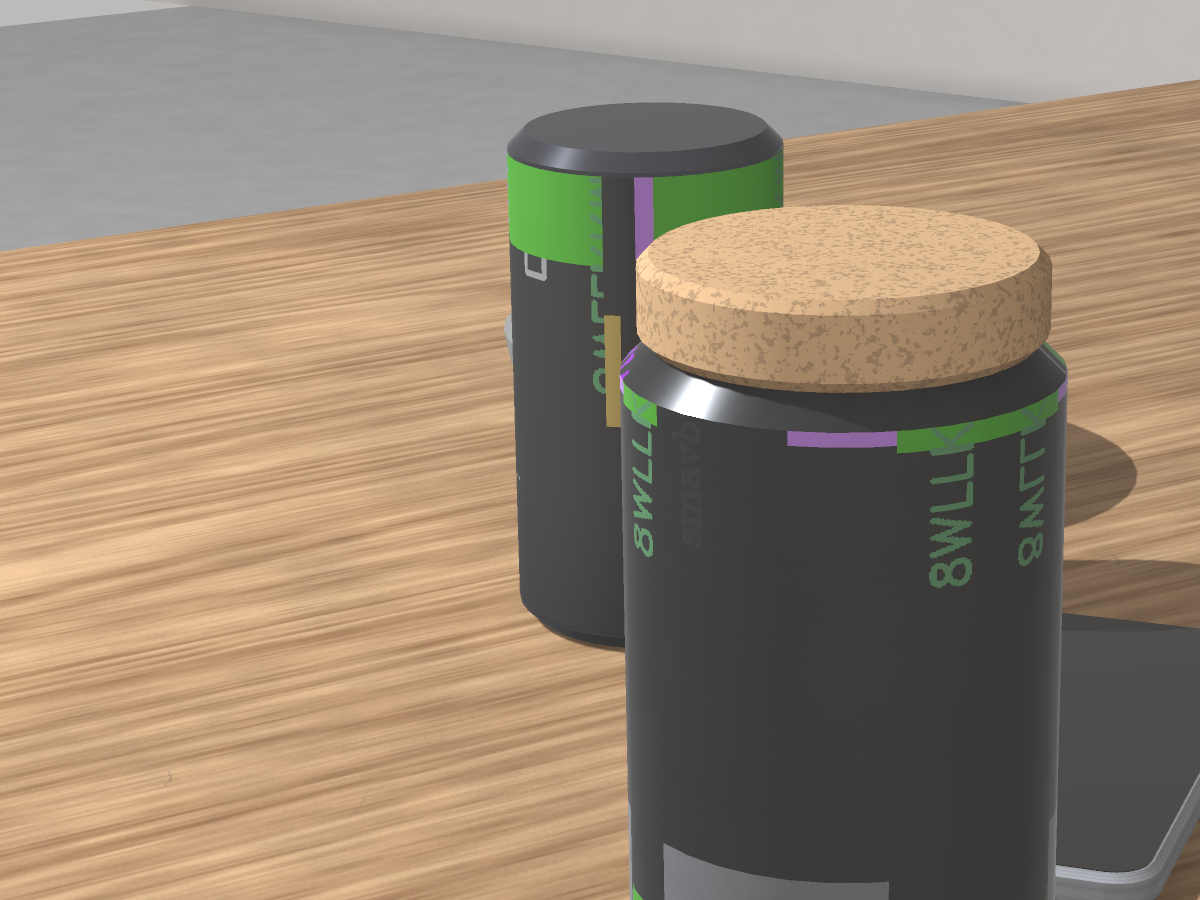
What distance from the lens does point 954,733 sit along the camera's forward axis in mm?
512

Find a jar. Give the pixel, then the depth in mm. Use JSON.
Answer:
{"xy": [843, 559], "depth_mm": 500}

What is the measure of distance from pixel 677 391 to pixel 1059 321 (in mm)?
554

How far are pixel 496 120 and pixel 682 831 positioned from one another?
3892 millimetres

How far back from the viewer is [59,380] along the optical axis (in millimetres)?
1001

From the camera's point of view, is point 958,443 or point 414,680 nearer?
point 958,443

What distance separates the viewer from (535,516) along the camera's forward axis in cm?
77.0

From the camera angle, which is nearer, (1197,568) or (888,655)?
(888,655)

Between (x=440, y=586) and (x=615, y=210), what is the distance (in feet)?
0.423

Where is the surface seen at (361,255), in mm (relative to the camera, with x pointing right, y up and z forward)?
(-86, 70, 1149)

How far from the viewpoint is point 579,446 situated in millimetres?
754

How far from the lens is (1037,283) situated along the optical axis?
0.507m

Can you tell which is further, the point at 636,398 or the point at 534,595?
the point at 534,595

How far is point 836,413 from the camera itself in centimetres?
49.5

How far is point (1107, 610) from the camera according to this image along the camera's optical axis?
0.787 meters

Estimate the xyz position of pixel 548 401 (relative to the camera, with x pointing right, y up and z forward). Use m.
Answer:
(-0.012, 0.012, 0.756)

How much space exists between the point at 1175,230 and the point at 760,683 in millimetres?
686

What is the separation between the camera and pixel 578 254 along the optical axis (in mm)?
739
